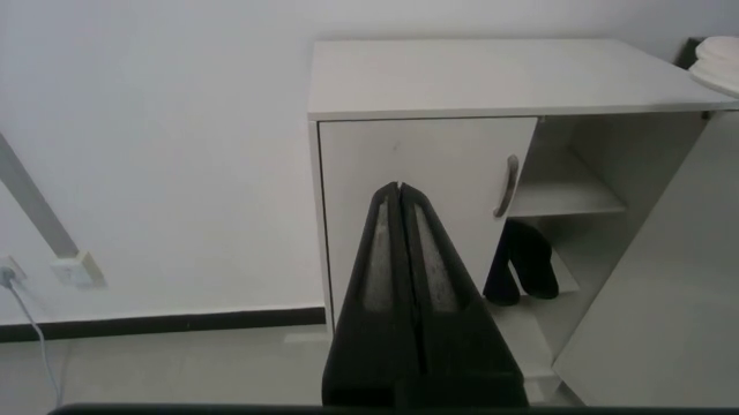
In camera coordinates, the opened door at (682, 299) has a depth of 23.0in.
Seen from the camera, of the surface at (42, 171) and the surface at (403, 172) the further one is the surface at (42, 171).
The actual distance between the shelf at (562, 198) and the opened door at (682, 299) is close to 9.2in.
